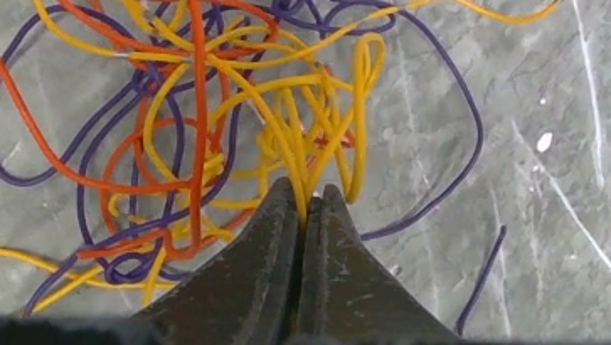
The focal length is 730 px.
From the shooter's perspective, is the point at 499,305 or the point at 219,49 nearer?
the point at 219,49

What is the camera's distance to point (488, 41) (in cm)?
25.9

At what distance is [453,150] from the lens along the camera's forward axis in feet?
0.85

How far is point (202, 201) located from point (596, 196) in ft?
0.51

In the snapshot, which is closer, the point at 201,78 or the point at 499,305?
the point at 201,78

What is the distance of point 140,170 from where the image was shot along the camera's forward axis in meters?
0.23

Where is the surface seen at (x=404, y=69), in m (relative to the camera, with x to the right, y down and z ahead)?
(0.035, -0.036, 0.250)

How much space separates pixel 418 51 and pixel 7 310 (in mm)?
153

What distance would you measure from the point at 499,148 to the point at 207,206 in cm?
10.8

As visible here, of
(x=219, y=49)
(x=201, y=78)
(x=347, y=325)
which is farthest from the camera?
(x=219, y=49)

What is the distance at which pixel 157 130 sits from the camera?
22.5cm

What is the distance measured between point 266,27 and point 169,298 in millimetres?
154

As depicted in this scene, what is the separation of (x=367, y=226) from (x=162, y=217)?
0.228 feet

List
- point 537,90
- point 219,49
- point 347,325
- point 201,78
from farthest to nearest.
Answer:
point 537,90
point 219,49
point 201,78
point 347,325

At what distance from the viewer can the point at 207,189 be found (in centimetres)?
23.0

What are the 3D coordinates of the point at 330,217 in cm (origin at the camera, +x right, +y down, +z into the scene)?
(0.4, 0.7, 12.1)

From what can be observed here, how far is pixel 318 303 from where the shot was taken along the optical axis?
8.6cm

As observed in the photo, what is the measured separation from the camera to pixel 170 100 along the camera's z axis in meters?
0.23

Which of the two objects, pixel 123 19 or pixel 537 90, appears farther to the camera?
pixel 537 90

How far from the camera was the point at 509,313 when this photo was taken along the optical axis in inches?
10.74

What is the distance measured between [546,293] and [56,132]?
185mm

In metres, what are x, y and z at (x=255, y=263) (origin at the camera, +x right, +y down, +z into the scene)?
(-0.007, 0.012, 0.100)

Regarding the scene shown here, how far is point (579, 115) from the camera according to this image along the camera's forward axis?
0.28 m
